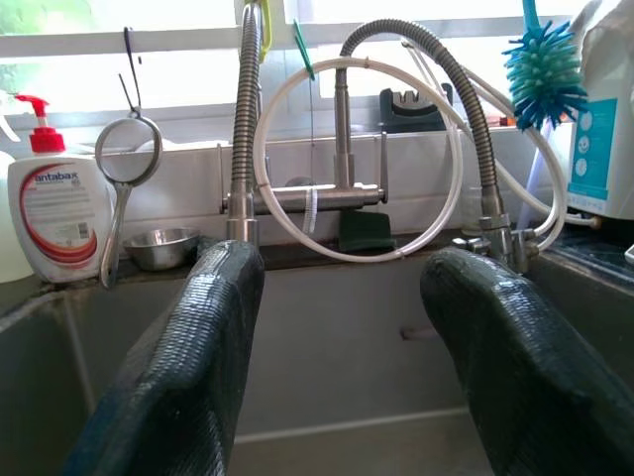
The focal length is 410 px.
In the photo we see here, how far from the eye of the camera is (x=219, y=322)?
0.07m

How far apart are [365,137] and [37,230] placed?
14.30 inches

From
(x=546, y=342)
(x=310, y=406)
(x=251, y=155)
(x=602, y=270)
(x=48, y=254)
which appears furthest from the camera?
(x=310, y=406)

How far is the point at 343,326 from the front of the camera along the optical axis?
0.47 meters

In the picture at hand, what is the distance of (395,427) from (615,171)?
0.38 meters

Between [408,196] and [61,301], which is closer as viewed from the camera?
[61,301]

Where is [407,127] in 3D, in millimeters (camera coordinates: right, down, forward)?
(117, -134, 517)

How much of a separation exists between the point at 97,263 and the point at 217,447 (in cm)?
42.2

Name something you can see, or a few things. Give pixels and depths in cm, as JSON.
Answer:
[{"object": "small steel bowl", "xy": [163, 247], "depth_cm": 42.6}]

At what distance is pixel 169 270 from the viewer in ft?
1.43

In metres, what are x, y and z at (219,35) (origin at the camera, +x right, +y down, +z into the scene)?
(-0.113, -0.226, 0.462)

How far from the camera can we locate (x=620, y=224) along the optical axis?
410 mm

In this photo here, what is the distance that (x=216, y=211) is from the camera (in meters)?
0.48

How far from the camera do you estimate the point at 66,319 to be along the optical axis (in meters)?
0.42

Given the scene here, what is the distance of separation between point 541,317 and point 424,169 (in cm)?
45.4

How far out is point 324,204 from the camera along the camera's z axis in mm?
440

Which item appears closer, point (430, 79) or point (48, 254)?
point (48, 254)

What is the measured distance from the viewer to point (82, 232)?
16.39 inches
